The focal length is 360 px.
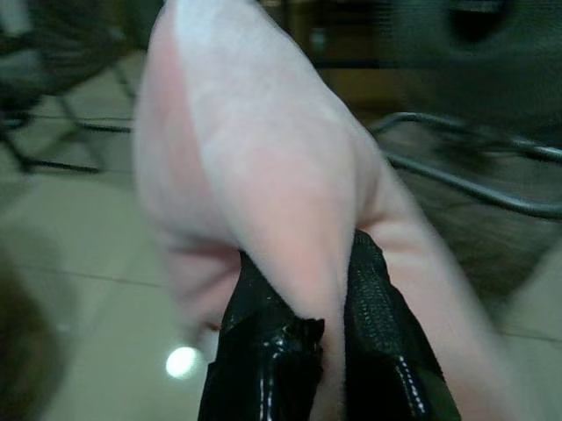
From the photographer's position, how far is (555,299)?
0.896 metres

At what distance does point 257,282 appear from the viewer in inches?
2.54

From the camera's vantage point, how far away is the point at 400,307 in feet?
0.204

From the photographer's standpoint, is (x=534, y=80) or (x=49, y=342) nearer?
(x=534, y=80)

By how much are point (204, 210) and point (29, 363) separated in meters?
1.032

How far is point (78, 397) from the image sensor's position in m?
0.818

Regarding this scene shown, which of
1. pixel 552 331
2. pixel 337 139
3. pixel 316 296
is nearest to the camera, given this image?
pixel 316 296

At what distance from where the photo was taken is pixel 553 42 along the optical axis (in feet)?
1.534

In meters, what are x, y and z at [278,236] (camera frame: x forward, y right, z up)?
(0.063, 0.000, -0.005)

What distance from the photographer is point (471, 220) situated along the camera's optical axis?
554mm

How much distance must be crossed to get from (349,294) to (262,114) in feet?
0.166

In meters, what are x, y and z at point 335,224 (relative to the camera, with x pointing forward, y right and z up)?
(0.066, 0.010, -0.003)

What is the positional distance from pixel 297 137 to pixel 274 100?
21mm

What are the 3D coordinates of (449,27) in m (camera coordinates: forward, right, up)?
(0.535, 0.258, 0.275)

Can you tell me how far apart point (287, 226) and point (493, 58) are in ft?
1.908

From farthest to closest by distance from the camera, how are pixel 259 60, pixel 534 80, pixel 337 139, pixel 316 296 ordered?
1. pixel 534 80
2. pixel 259 60
3. pixel 337 139
4. pixel 316 296

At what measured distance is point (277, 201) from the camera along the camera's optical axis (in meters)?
0.067

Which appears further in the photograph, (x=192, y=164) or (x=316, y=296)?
(x=192, y=164)

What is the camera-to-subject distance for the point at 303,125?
0.283 feet

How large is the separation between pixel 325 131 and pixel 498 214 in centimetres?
57.2

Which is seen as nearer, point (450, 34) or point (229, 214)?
point (229, 214)

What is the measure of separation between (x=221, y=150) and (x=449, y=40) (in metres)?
0.586

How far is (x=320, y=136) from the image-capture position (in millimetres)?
83
